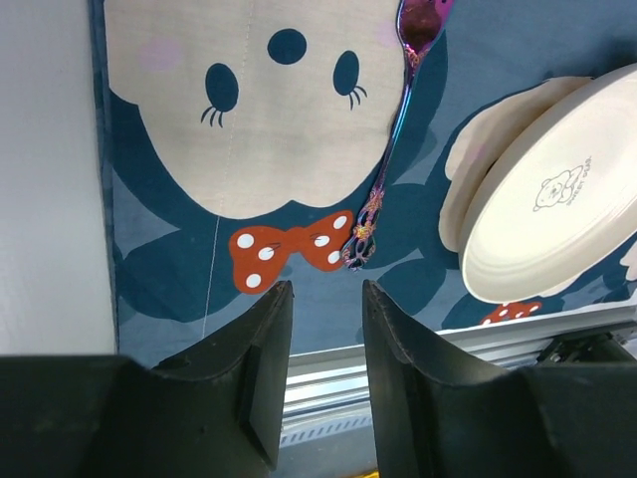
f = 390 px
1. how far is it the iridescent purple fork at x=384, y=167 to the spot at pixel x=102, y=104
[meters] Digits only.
0.135
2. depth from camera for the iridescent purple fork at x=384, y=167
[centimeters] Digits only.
21.1
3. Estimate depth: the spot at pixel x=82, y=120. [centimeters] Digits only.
14.6
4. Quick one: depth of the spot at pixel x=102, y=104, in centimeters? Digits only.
14.4
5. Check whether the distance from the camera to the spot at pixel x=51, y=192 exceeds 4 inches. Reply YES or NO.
YES
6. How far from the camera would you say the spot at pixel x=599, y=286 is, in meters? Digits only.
0.446
